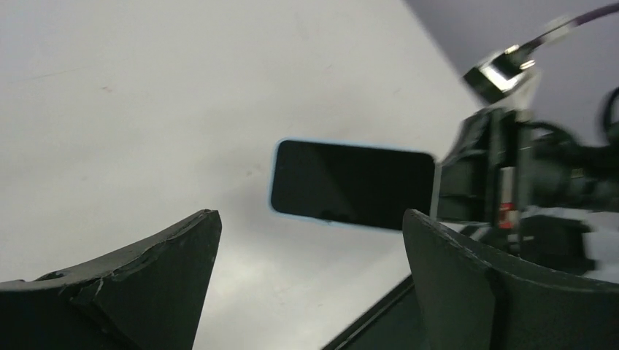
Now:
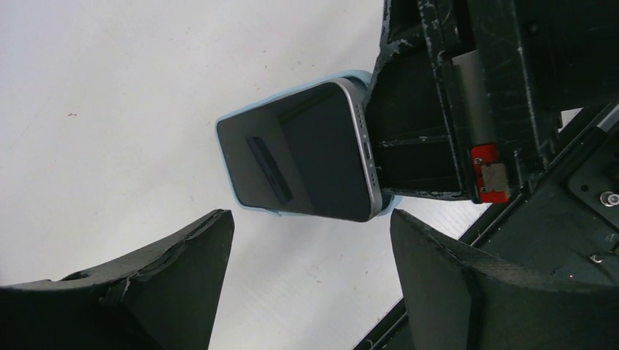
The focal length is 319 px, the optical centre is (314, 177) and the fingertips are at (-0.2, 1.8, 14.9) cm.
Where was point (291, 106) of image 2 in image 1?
[374, 152]
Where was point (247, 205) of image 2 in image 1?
[280, 212]
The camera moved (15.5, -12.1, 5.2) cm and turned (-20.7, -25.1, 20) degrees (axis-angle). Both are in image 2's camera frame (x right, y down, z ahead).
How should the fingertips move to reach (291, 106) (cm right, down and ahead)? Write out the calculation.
Match in image 1: (374, 152)
Lens distortion: small
Corrected for the turn = (374, 152) rotated by (20.7, 25.1, -20) degrees = (519, -50)
Disparity in x = 519 - 291 = 228 px
Pixels from centre = 519 - 314 = 205 px
Depth = (focal length * move right - pixels from centre * move ahead) / disparity = (319 * 15.5 - 205 * 5.2) / 228 = (4944.5 - 1066) / 228 = 3878.5 / 228 = 17.0 cm
Right of the camera = (x - centre x) * depth / focal length = (291 - 314) * 17.0 / 319 = -1.2 cm
Down from the camera = (y - centre y) * depth / focal length = (106 - 177) * 17.0 / 319 = -3.8 cm
From the fingertips = (right, down, depth) - fingertips = (-1.2, -3.8, 17.0) - (-0.2, 1.8, 14.9) = (-1.0, -5.6, 2.1) cm
Between the fingers? no
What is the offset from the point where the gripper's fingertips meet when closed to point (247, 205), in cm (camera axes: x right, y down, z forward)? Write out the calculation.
Match in image 1: (280, 212)
Lens distortion: small
Corrected for the turn = (280, 212) rotated by (20.7, 25.1, -20) degrees = (417, 78)
Disparity in x = 417 - 247 = 170 px
Pixels from centre = 417 - 314 = 103 px
Depth = (focal length * move right - pixels from centre * move ahead) / disparity = (319 * 15.5 - 103 * 5.2) / 170 = (4944.5 - 535.6) / 170 = 4408.9 / 170 = 25.9 cm
Right of the camera = (x - centre x) * depth / focal length = (247 - 314) * 25.9 / 319 = -5.4 cm
Down from the camera = (y - centre y) * depth / focal length = (205 - 177) * 25.9 / 319 = 2.3 cm
From the fingertips = (right, down, depth) - fingertips = (-5.4, 2.3, 25.9) - (-0.2, 1.8, 14.9) = (-5.2, 0.5, 11.0) cm
Between the fingers? no
